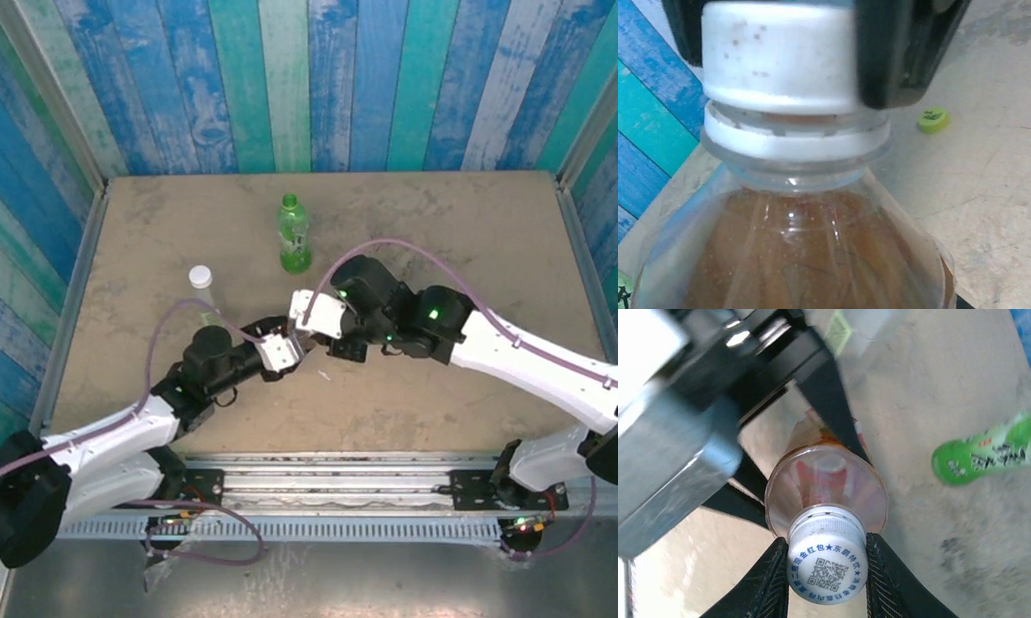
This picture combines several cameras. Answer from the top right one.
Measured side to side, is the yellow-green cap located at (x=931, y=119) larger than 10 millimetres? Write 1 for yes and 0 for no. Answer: 1
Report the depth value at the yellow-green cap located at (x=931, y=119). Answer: The yellow-green cap located at (x=931, y=119) sits about 36 centimetres away.
